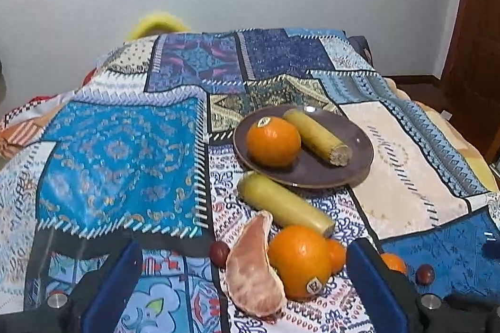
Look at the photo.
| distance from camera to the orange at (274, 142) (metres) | 0.335 |
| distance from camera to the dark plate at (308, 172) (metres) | 0.363 |
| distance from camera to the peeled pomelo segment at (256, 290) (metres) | 0.217 |
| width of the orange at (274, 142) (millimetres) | 64 |
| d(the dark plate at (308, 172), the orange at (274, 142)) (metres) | 0.065 |
